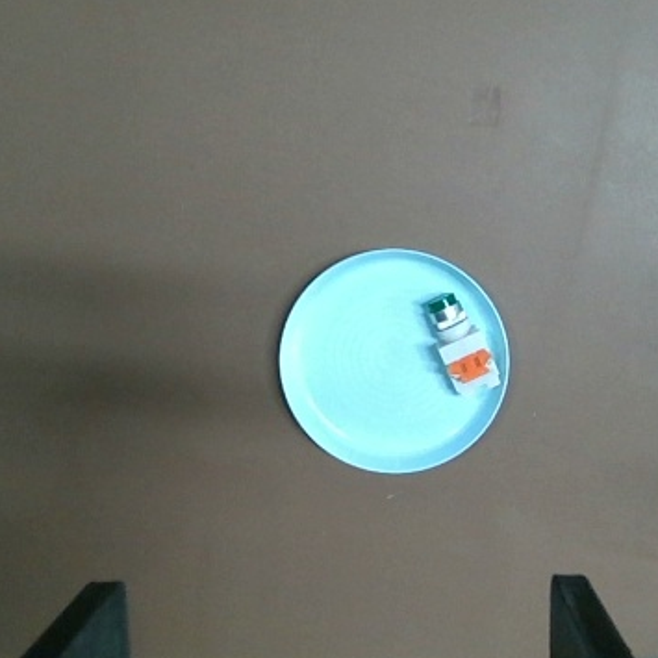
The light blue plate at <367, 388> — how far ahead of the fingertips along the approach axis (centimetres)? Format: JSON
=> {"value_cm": 43.0}
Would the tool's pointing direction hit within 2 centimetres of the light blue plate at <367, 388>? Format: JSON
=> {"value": false}
